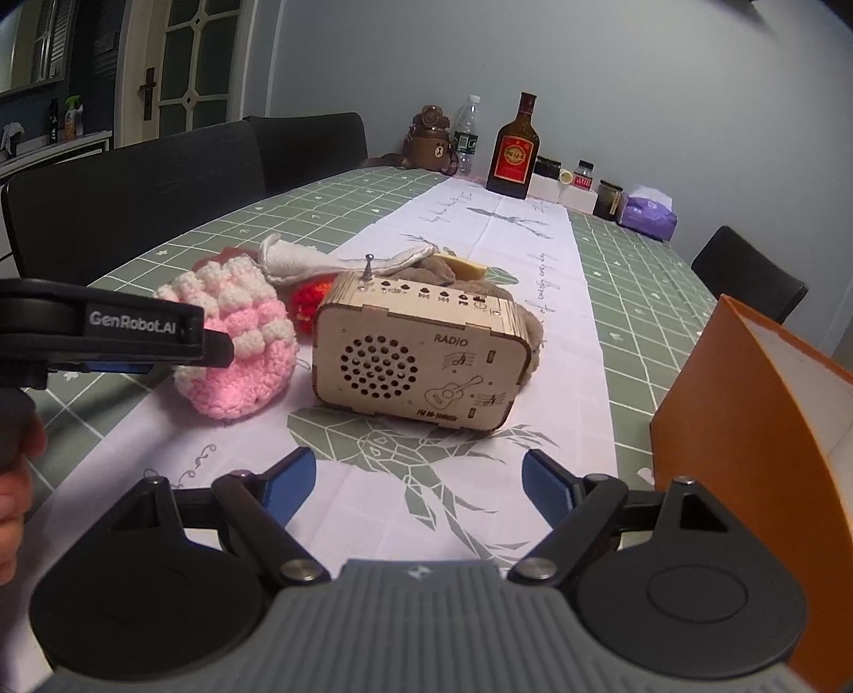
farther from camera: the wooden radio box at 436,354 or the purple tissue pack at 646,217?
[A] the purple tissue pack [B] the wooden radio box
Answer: [A]
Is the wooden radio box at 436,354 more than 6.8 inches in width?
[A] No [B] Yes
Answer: [A]
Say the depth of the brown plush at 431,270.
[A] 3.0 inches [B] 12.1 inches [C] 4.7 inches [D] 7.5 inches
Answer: [B]
